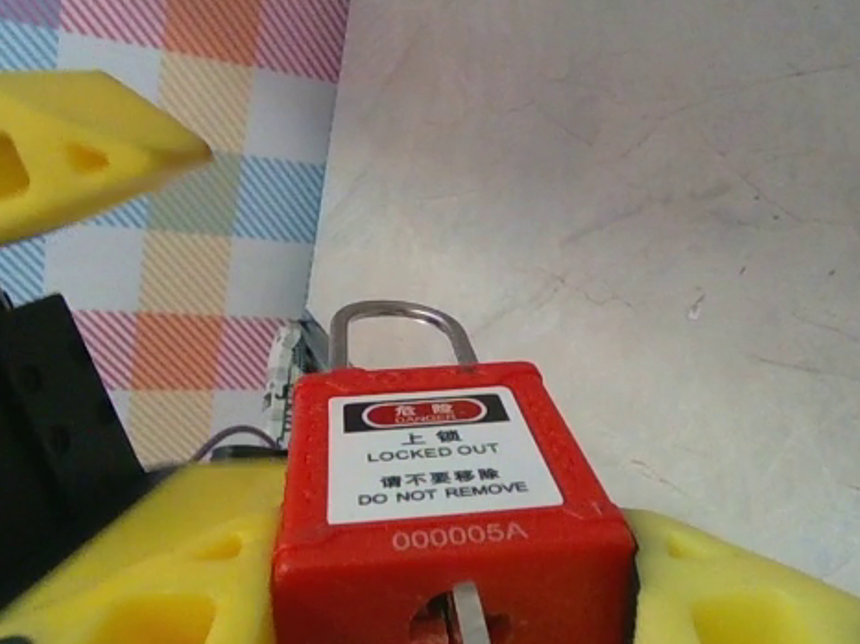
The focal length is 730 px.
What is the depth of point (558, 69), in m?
0.38
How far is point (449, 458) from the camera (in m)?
0.09
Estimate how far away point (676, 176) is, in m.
0.30
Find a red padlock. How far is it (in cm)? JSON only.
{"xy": [436, 478], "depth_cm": 8.5}
